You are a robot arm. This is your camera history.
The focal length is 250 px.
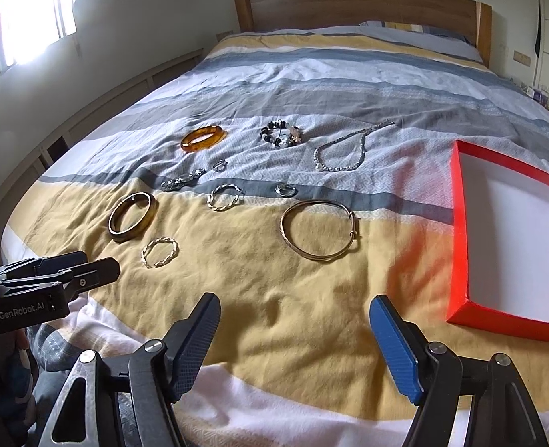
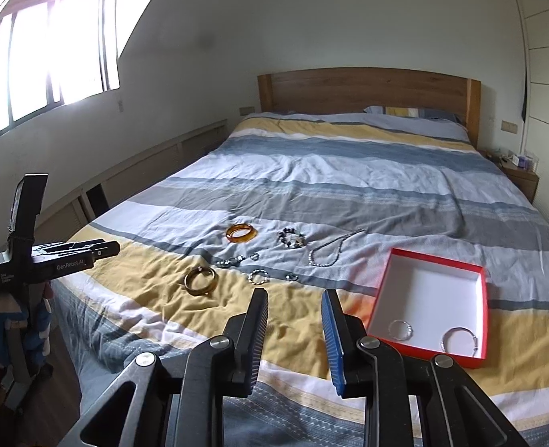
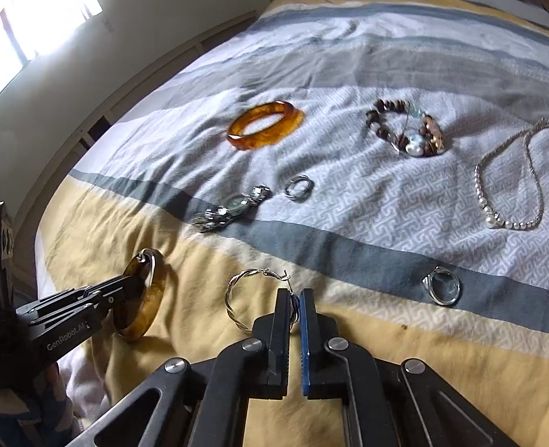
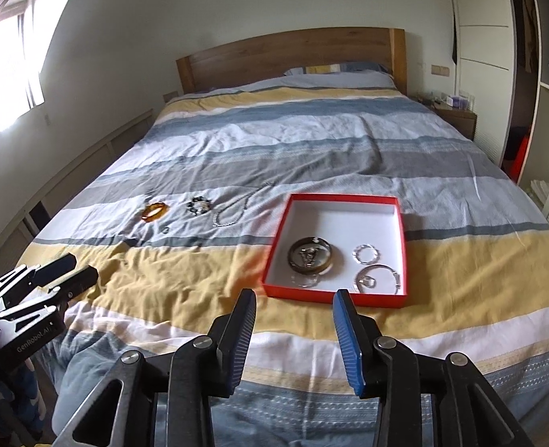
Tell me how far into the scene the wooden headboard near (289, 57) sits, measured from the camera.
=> Approximately 158 cm
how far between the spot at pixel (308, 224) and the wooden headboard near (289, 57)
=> Approximately 170 cm
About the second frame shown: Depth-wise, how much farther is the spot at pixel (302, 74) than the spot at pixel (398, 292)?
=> Approximately 137 cm
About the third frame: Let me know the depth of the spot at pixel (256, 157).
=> Approximately 21 cm
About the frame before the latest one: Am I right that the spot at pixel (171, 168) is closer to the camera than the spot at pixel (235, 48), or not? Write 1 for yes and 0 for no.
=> 1
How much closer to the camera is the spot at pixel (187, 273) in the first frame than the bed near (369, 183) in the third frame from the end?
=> 61 cm
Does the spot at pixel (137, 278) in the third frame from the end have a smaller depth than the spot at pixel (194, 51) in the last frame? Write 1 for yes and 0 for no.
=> 1
